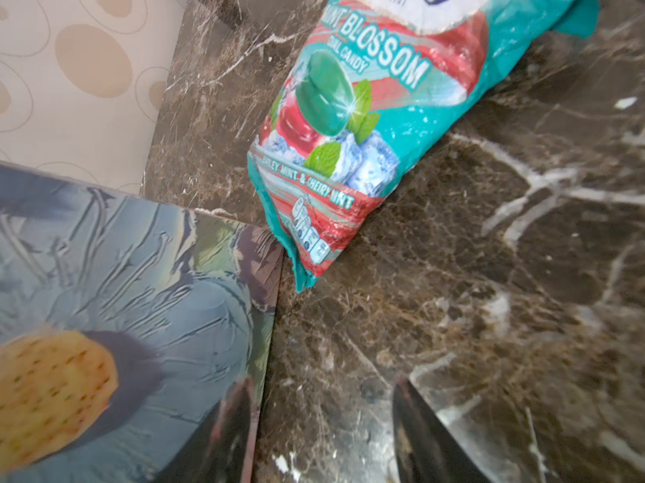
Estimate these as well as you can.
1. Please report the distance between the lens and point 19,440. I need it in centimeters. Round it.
roughly 8cm
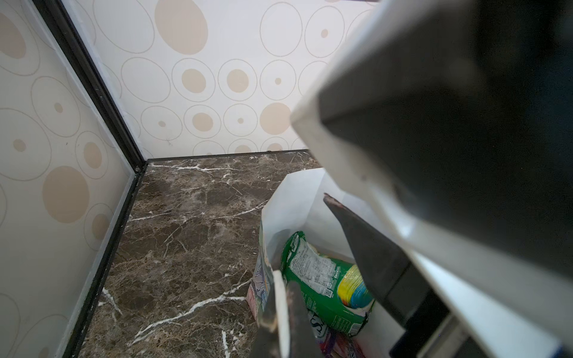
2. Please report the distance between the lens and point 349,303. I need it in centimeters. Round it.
roughly 27cm
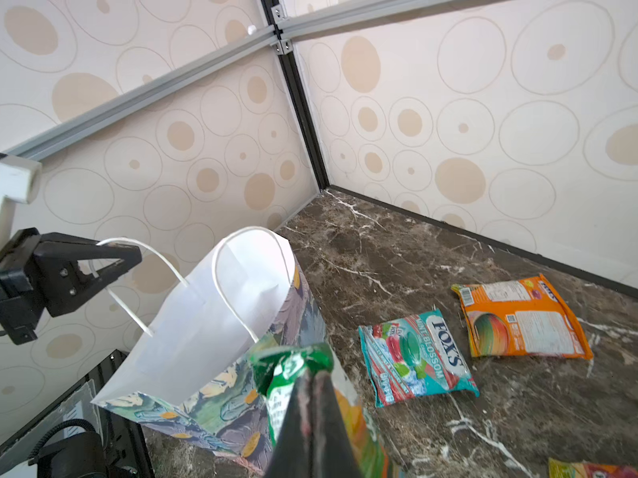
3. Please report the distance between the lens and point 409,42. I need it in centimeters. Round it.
roughly 48cm
